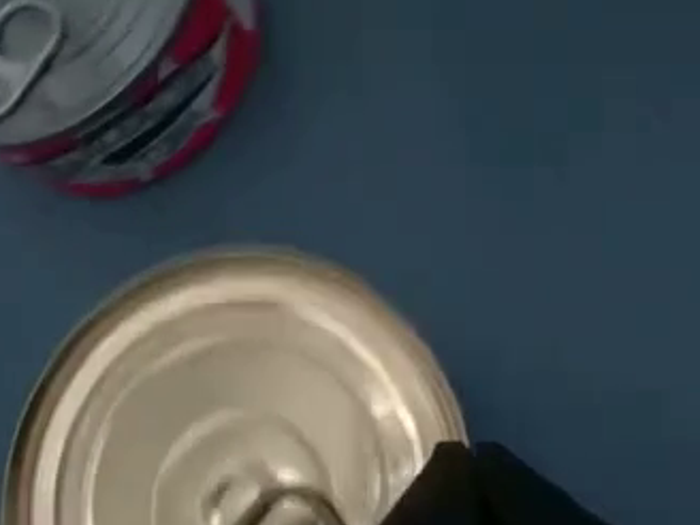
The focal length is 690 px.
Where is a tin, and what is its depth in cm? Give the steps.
Pixel: (242, 410)
Edge pixels: (18, 431), (464, 431)
Size in pixels = 464 − 18 = 446 px
Physical size ≈ 8.1 cm
Distance = focal length × physical size / size in pixels = 690 × 8.1 / 446 = 12.5 cm
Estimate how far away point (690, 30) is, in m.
0.16
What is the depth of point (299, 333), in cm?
12.3
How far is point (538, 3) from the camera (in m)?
0.17
